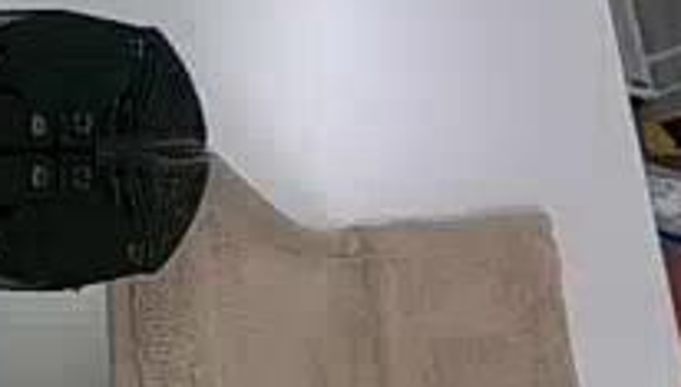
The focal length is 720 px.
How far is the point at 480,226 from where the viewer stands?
15.66 inches

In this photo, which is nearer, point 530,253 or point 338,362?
point 338,362

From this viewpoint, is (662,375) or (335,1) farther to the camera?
(662,375)

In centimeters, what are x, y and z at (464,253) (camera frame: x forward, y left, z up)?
(38.6, -6.8, -3.2)

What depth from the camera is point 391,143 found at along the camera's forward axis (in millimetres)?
379

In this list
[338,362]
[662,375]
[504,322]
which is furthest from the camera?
[662,375]

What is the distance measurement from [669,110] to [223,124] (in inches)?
78.70

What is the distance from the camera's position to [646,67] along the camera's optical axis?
6.746 ft

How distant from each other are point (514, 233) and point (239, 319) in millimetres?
180

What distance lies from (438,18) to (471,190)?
10.5 cm

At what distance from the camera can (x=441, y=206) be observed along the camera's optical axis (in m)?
0.388

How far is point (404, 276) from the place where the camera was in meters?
0.359

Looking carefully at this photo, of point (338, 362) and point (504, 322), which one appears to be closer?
point (338, 362)

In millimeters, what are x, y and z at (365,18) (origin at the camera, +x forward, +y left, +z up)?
(385, -14, 95)

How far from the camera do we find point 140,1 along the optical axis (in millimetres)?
315

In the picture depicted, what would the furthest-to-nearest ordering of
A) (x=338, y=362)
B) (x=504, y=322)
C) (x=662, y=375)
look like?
(x=662, y=375) > (x=504, y=322) > (x=338, y=362)

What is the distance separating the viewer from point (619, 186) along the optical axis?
1.629 ft

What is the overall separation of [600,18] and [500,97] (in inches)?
6.04

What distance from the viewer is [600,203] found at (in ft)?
1.564

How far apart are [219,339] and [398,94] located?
164 millimetres

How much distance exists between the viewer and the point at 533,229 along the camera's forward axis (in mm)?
423

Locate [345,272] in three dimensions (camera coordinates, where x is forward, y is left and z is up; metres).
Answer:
(0.340, -0.004, -0.037)

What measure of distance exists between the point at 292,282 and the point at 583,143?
25.7cm
